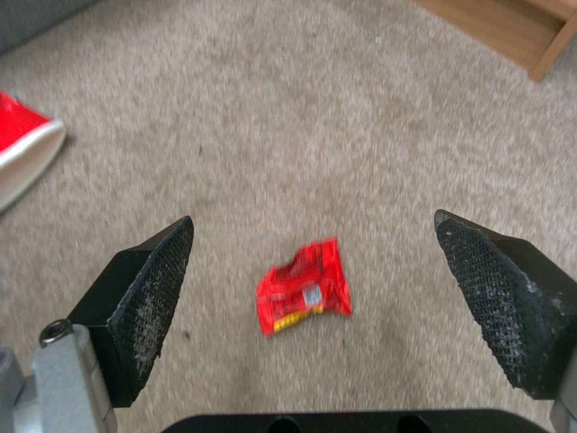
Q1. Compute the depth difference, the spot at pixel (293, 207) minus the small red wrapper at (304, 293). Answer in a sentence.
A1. The spot at pixel (293, 207) is 5cm farther back.

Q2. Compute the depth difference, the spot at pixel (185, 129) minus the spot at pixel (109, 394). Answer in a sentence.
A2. The spot at pixel (185, 129) is 22cm farther back.

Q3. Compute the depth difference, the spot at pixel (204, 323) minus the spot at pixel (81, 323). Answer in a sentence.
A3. The spot at pixel (204, 323) is 15cm farther back.

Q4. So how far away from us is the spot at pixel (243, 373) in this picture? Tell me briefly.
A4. Close to 21cm.

